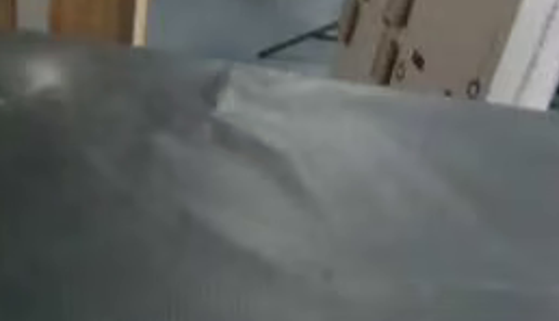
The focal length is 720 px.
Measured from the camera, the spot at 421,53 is 137.2cm away.
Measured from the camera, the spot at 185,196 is 29.9cm away.
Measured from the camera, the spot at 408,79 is 141.1cm away.
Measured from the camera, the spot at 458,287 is 28.8cm away.
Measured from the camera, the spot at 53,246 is 25.6cm away.
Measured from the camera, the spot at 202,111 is 36.0cm away.
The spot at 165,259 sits 26.4cm from the camera.
